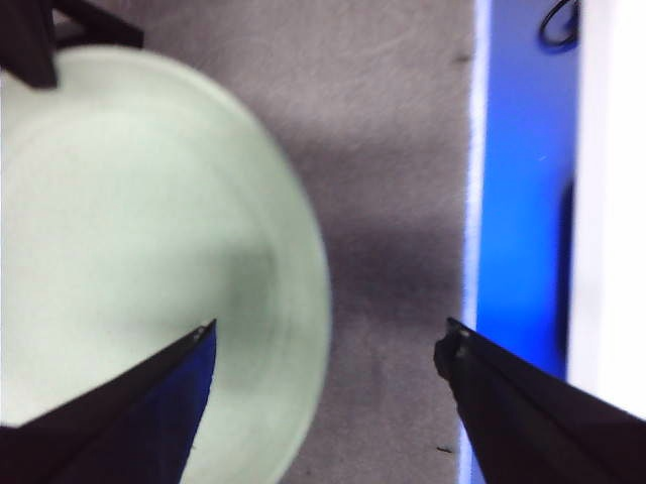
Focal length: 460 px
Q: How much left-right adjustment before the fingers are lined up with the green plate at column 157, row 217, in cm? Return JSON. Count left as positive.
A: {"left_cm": 7.6}
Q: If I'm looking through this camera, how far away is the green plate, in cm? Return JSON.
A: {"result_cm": 20.3}
